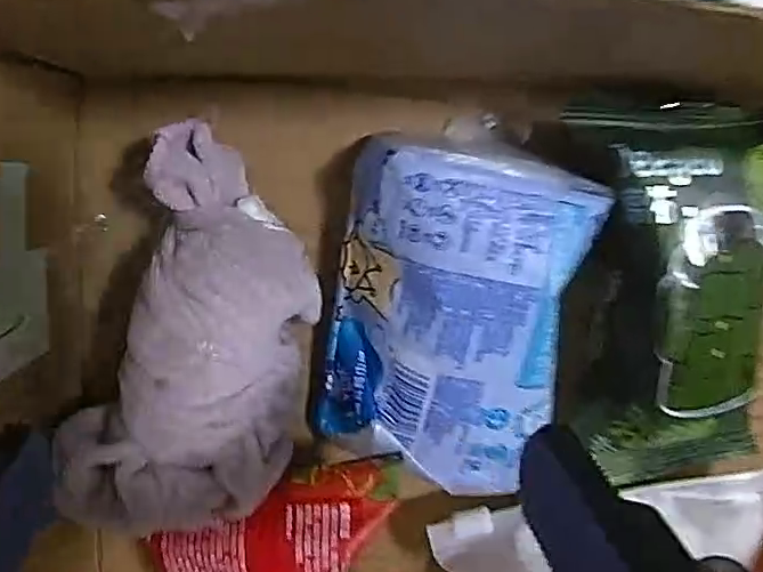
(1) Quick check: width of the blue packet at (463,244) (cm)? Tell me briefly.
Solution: The physical width of the blue packet at (463,244) comes out to 6.4 cm.
